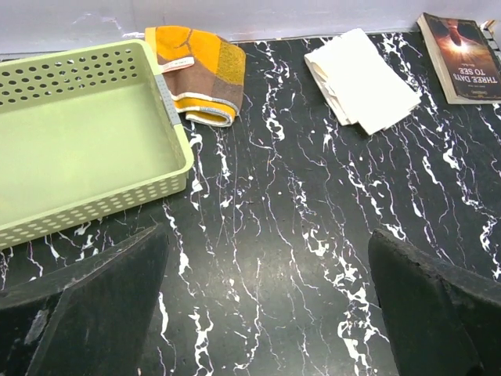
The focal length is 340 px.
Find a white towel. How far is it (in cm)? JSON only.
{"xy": [373, 99], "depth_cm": 56.3}
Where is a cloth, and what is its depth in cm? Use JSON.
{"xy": [207, 84], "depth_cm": 50.7}
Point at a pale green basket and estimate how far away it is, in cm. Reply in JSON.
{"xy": [68, 150], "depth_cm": 46.4}
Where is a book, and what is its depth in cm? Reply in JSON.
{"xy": [458, 47], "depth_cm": 69.1}
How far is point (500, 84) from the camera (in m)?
0.679
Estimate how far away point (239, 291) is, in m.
0.445
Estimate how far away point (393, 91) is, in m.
0.578
